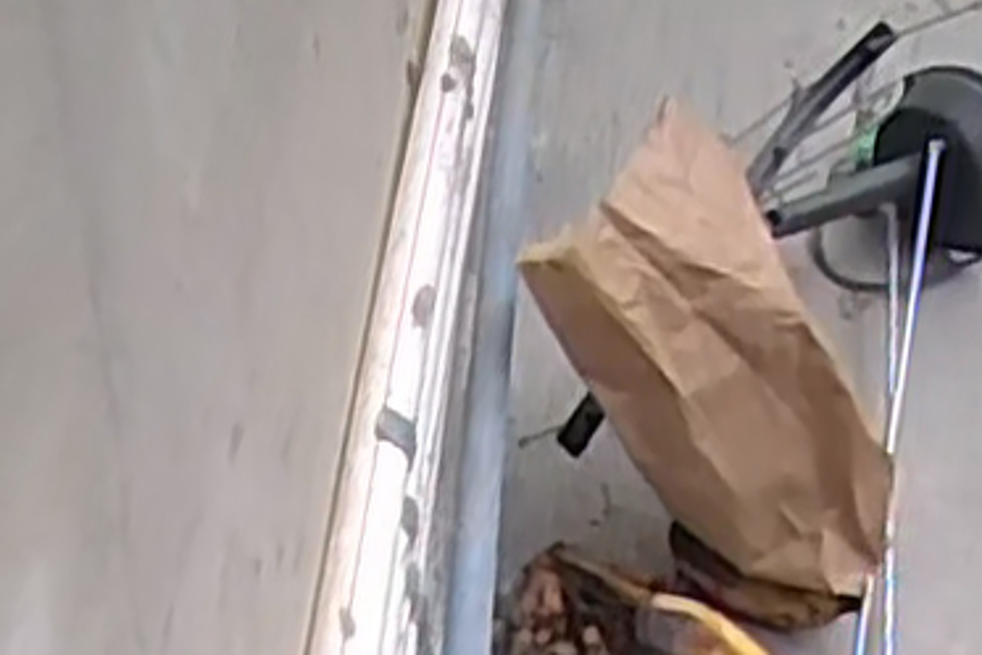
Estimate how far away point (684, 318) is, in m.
0.79
